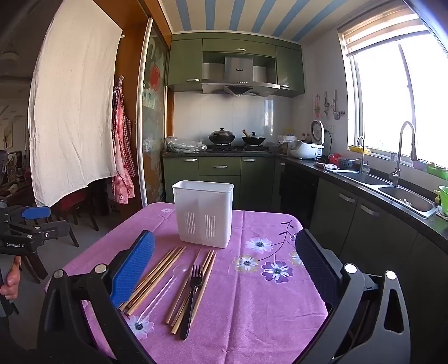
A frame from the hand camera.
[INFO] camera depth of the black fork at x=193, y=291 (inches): 10.8
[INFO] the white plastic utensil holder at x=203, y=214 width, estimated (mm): 142
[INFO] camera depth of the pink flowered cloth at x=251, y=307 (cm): 24.6
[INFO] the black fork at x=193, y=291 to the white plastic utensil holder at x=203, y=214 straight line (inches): 7.1
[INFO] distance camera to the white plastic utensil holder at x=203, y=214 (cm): 39.9
